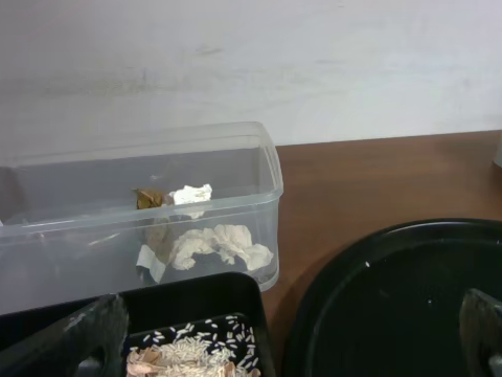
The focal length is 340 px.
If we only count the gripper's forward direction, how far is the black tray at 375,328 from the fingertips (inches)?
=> 5.3 inches
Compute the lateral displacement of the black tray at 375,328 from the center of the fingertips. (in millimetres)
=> 67 millimetres right
